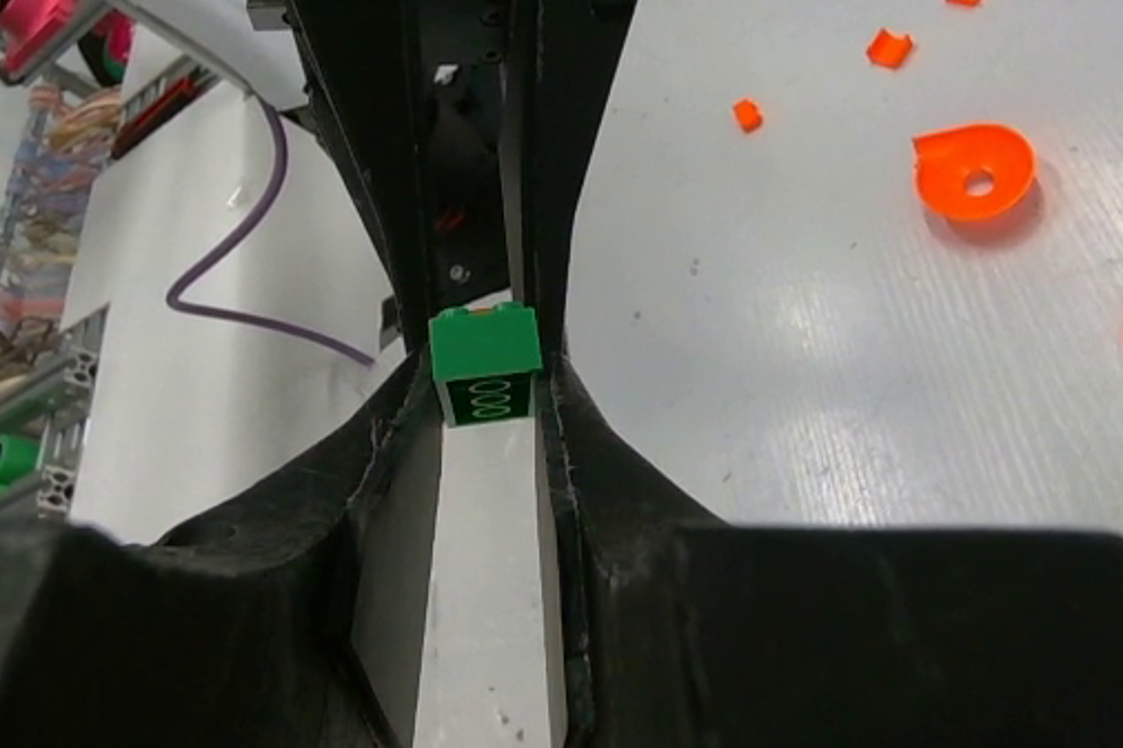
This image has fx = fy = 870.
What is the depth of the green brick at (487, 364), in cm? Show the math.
True size ≈ 1.6 cm
Edges: (433, 370), (541, 359)
Apparent size = √((541 − 433)² + (370 − 359)²) = 109 px
Distance = focal length × true size ÷ apparent size = 870 × 1.6 ÷ 109 = 12.8 cm
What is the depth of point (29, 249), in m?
2.195
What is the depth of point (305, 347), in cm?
65.7
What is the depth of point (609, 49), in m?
0.137
